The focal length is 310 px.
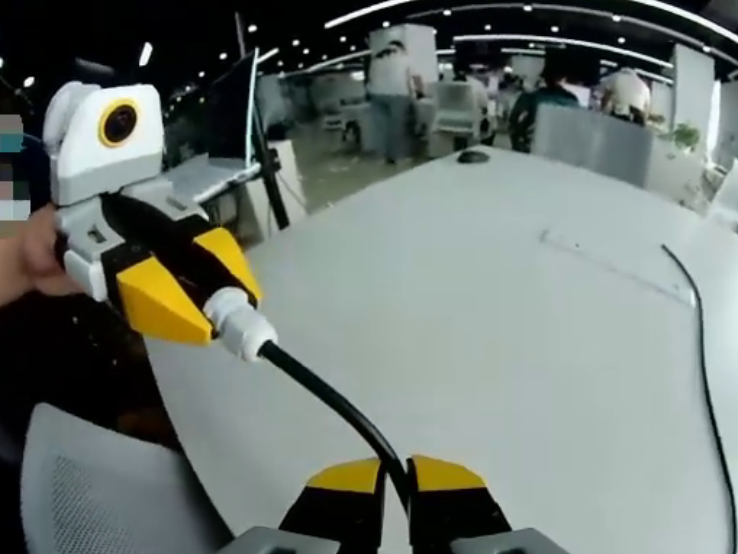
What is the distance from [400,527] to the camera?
0.566ft

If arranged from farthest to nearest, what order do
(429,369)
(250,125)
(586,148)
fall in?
1. (586,148)
2. (250,125)
3. (429,369)

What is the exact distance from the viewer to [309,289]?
44.0 centimetres

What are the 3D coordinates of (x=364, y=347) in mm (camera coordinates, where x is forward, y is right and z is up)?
(333, -5, -77)

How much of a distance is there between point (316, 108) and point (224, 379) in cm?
519.5

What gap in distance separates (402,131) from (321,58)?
2.713m

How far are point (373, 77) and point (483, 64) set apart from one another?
48.56 inches

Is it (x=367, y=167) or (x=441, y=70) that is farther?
(x=441, y=70)

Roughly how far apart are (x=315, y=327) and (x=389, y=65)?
132.72 inches

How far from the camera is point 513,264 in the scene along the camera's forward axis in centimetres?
41.5

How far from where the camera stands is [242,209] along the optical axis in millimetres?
1998

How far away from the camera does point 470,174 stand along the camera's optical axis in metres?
0.767

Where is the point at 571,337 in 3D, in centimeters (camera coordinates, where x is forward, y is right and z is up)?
(28.9, 23.0, -6.3)

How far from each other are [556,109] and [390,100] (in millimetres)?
2588

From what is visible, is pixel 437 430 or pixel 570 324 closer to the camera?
pixel 437 430

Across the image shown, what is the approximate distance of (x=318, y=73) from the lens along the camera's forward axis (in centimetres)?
443.3

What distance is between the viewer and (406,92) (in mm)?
2916

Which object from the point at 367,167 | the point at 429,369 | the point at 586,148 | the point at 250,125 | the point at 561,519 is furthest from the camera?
the point at 367,167

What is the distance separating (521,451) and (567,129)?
106.1 cm

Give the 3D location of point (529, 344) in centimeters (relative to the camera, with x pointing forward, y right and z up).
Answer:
(29.4, 17.4, -7.0)

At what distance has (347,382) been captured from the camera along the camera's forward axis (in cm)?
29.7

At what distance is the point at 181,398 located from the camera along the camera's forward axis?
1.004 ft

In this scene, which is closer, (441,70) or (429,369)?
(429,369)
